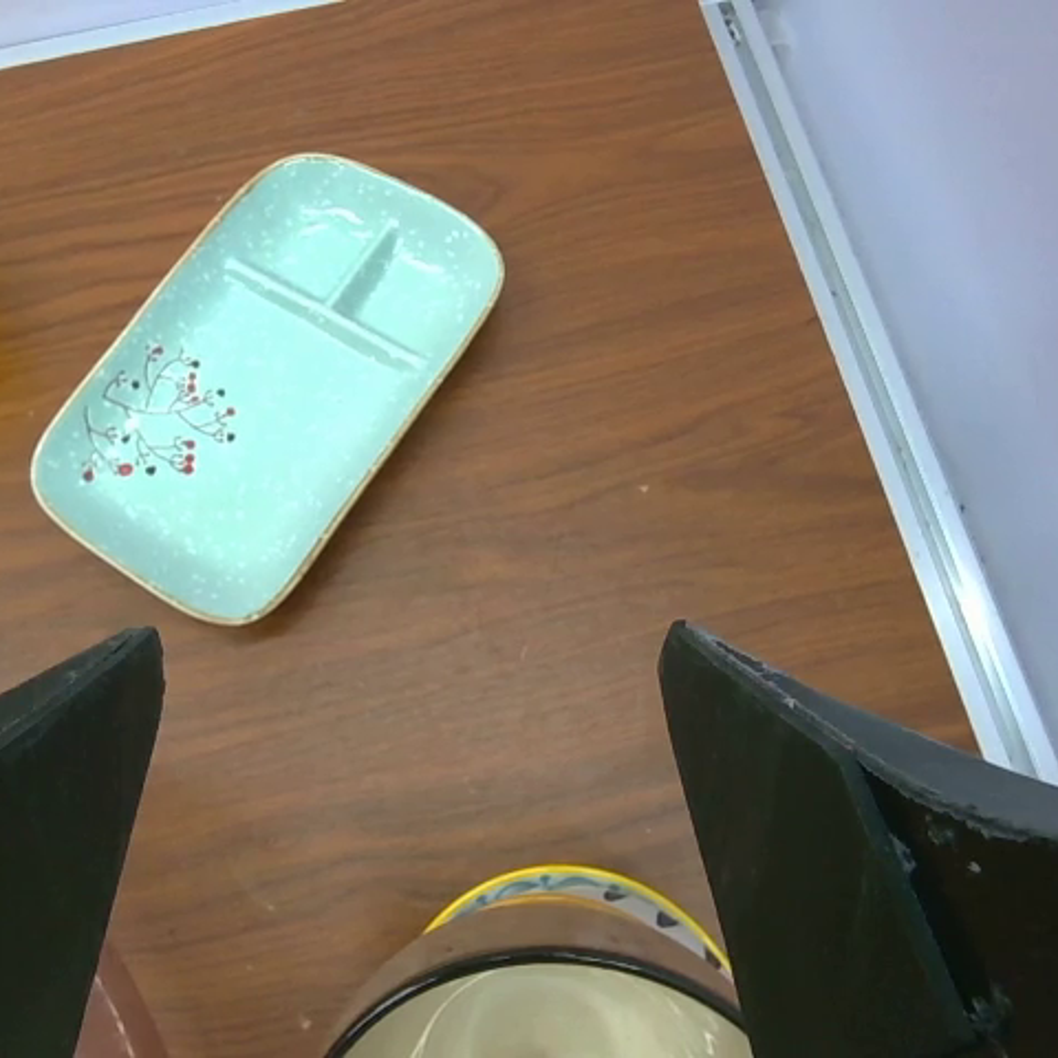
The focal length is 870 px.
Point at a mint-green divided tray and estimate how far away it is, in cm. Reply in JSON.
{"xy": [234, 419], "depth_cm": 39.2}
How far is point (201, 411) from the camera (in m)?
0.39
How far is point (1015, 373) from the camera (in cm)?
36.4
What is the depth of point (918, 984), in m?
0.07
